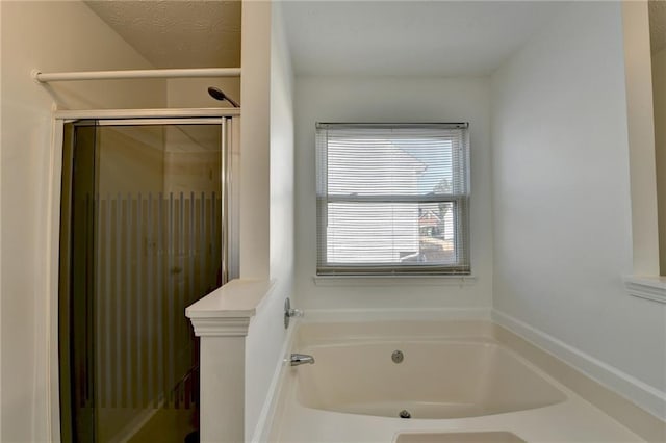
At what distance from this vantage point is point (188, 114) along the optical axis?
4.28 feet

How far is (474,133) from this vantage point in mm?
2281

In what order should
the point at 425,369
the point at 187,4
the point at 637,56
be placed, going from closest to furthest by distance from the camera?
1. the point at 637,56
2. the point at 187,4
3. the point at 425,369

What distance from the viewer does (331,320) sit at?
7.24 feet

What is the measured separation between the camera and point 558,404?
1.42m

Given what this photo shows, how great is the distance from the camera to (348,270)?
2.21 meters

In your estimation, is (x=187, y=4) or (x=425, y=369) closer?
(x=187, y=4)

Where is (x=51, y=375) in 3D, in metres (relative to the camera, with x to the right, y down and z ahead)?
(-1.14, 0.62, 1.30)

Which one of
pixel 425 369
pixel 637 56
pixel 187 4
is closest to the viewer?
pixel 637 56

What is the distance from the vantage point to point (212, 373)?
0.79 metres

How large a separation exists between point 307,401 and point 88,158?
5.20ft

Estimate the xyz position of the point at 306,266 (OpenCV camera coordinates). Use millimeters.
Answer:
(-185, 315, 2236)

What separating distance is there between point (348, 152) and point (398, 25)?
0.81 meters

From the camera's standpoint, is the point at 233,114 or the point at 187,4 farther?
the point at 187,4

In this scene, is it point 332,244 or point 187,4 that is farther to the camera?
point 332,244

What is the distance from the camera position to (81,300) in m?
1.34

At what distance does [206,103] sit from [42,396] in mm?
1822

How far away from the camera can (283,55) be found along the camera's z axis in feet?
5.29

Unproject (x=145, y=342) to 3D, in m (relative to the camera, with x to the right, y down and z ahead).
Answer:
(-0.76, 0.49, 1.30)

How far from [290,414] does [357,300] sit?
3.35 ft

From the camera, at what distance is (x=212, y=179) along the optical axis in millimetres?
1317

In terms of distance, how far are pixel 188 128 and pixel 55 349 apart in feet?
3.47

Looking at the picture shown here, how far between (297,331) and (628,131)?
189 centimetres
